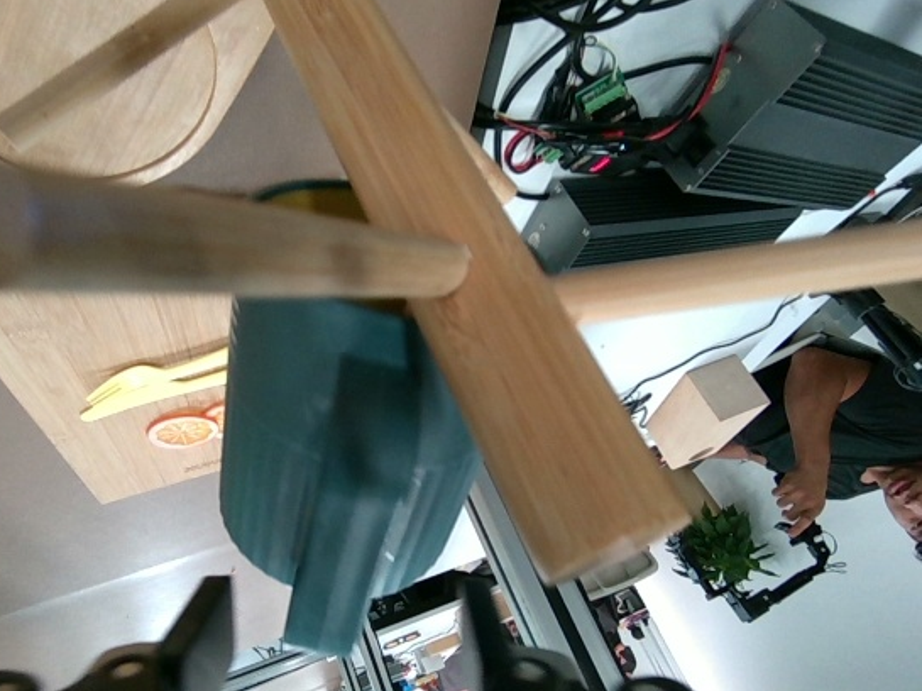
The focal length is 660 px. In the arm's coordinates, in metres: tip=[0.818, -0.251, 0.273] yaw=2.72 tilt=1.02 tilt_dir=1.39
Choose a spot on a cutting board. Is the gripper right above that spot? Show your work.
Cutting board: at (51, 346)
Spot straight below the gripper: (131, 24)
Gap right in the image: about -0.116 m
Gap up in the image: about -0.177 m
Image right, in the arm's axes = (cos(yaw), sin(yaw)) = (cos(2.72), sin(2.72)) = (-0.912, 0.409)
Image up, in the arm's axes = (-sin(yaw), cos(yaw)) = (-0.409, -0.912)
Move = gap right * image right + gap up * image up = -0.116 * (-0.912, 0.409) + (-0.177) * (-0.409, -0.912) = (0.178, 0.114) m
Goal = tip + move = (0.818, -0.251) + (0.178, 0.114) = (0.996, -0.137) m
Distance to move = sqrt(0.178^2 + 0.114^2) = 0.211 m
Lined up (within 0.02 m)? 0.211 >= 0.02, so no
